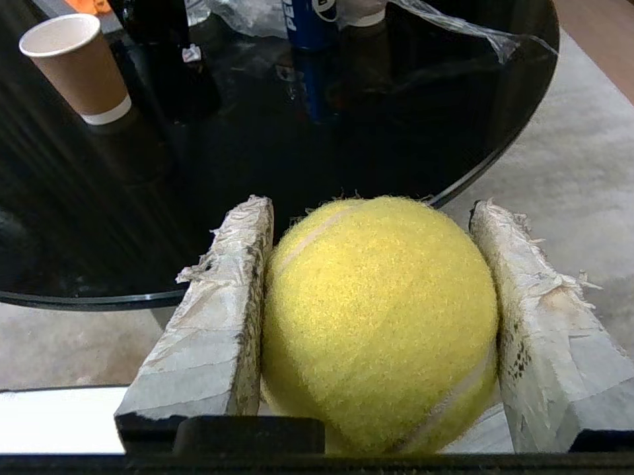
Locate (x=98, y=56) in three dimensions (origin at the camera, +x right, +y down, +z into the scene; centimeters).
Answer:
(-22.4, -18.6, 44.1)

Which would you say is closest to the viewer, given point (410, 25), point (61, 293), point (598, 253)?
point (61, 293)

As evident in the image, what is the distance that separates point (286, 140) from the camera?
1.436ft

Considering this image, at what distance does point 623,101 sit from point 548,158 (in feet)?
0.980

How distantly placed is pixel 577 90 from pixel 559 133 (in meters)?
0.183

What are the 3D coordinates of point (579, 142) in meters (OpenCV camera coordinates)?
(0.614, -0.222, 0.955)

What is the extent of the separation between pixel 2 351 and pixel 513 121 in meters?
0.965

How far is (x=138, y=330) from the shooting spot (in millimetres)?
819

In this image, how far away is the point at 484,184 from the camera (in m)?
0.916

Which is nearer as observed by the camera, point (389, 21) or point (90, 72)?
point (90, 72)

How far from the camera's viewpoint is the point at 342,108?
1.498 feet

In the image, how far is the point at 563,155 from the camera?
939 mm

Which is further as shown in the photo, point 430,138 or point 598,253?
point 598,253

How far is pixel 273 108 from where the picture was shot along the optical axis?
0.471 m

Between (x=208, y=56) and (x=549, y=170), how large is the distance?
2.495 feet

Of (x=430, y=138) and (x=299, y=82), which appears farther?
(x=299, y=82)

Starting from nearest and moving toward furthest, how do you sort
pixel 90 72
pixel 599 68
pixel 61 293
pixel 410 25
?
pixel 61 293 → pixel 90 72 → pixel 410 25 → pixel 599 68

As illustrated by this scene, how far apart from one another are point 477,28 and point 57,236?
504mm

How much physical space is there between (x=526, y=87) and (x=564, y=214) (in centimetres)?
51.0

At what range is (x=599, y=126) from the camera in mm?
978

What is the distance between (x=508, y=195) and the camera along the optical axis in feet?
2.920

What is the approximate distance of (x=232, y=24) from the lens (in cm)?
56.4

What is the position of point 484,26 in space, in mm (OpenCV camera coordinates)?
(206, -260, 509)
